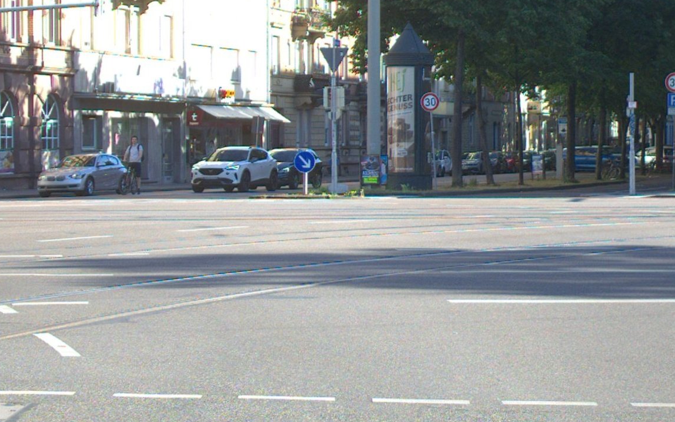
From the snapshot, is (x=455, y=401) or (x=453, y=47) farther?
(x=453, y=47)

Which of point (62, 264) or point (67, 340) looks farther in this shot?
point (62, 264)

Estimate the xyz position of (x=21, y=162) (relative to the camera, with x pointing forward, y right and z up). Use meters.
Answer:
(72.37, -11.32, 1.72)

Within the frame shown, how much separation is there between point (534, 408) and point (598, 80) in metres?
69.3

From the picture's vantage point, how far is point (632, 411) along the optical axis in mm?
10696

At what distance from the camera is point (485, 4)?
6829 centimetres

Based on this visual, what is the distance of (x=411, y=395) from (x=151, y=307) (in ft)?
17.7

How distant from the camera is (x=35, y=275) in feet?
63.6

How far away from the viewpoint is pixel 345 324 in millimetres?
15087

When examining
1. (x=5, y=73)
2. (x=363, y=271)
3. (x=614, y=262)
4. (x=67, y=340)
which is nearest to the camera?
(x=67, y=340)

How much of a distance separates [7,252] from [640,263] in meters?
7.43

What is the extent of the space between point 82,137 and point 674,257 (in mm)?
55662

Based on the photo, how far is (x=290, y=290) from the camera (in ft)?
59.4

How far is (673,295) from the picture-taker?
17972 mm

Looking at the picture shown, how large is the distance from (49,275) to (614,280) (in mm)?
5417

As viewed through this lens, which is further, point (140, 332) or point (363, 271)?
point (363, 271)

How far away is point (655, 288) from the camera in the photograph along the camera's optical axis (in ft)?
60.8

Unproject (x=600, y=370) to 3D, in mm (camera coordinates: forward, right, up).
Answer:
(12470, 1625, -980)

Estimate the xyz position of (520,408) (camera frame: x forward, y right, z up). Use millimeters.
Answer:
(10787, 979, -1048)

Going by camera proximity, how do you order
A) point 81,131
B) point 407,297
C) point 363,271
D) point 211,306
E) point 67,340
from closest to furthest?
point 67,340
point 211,306
point 407,297
point 363,271
point 81,131

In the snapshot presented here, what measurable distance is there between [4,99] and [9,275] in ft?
169

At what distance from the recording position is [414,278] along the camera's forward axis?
1948 centimetres

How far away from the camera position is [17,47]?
71394 mm
